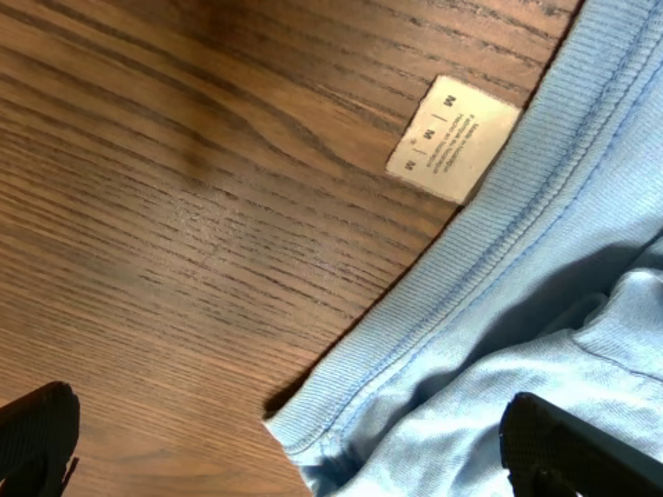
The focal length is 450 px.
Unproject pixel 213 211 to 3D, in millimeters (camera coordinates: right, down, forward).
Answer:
(-33, -10, 123)

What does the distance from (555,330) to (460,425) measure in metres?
0.050

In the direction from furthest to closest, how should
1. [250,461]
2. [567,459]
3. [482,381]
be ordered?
[250,461], [482,381], [567,459]

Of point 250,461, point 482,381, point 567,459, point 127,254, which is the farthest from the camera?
point 250,461

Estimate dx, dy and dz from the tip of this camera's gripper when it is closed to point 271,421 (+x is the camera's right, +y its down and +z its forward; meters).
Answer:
(-0.014, 0.033, 0.076)

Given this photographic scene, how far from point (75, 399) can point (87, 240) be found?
0.054m

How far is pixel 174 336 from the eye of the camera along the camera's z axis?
149mm

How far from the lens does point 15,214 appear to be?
123 mm

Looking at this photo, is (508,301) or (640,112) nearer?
(640,112)

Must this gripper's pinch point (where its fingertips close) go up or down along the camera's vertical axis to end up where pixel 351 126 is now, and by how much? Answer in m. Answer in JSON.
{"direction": "up", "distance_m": 0.064}

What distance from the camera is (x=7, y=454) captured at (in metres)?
0.068

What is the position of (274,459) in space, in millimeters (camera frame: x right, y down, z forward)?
(-25, 89, 187)

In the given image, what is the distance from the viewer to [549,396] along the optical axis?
0.157 metres

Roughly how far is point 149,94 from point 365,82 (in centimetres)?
5.2

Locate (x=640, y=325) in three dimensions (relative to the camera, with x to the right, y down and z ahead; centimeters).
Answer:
(8.6, 2.2, 13.3)

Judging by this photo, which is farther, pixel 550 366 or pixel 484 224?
pixel 550 366

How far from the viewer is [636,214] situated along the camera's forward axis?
123 millimetres

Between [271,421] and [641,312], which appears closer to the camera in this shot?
[641,312]

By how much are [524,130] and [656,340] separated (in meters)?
0.075

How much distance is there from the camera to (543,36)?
0.329ft

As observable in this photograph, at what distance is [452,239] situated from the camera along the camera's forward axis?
0.419ft

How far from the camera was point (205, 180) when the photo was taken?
11.8 cm

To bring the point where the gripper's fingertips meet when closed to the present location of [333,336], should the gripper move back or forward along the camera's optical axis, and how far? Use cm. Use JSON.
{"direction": "forward", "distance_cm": 5.4}

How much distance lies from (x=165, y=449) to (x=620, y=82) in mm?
200

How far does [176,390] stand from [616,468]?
0.461 ft

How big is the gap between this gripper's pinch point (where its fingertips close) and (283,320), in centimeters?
5.2

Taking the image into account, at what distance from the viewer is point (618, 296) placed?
13.1cm
